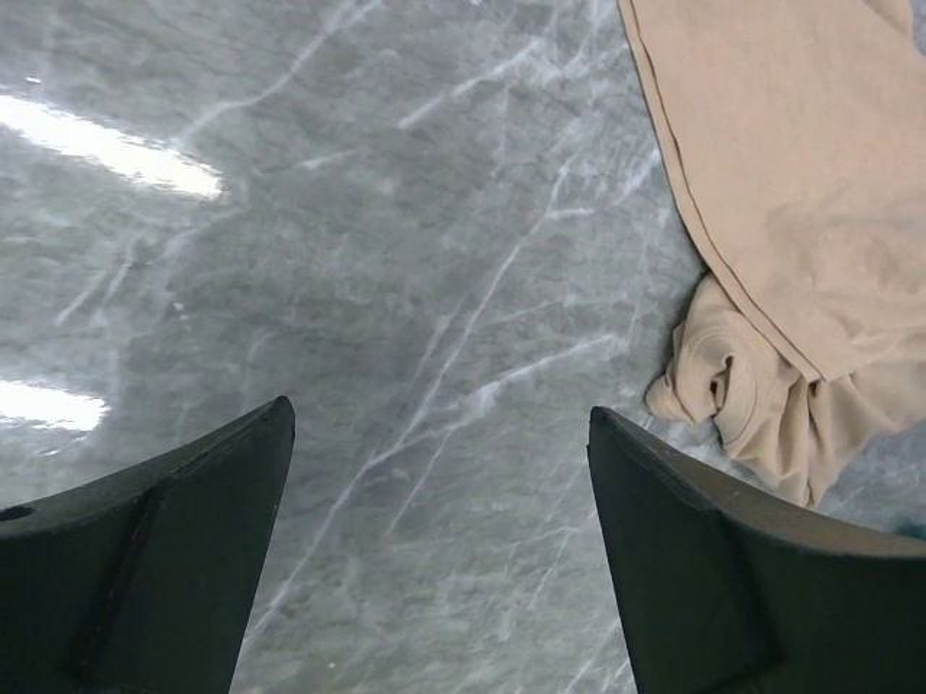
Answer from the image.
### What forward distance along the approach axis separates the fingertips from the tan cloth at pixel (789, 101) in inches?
Roughly 9.9 in

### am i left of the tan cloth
Yes

